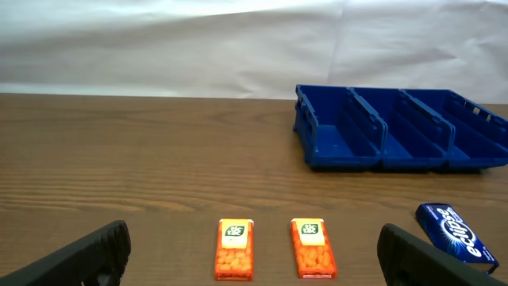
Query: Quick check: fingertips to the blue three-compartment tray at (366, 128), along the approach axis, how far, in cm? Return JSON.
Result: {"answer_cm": 30.3}
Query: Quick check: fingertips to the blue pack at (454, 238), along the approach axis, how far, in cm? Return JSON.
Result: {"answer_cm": 13.6}
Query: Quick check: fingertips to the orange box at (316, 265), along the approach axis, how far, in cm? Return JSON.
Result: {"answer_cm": 10.2}
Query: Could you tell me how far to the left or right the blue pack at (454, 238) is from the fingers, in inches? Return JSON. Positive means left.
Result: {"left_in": -8.1}
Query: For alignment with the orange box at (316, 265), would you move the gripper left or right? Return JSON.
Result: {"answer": "right"}
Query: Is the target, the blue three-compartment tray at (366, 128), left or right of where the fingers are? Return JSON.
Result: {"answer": "right"}
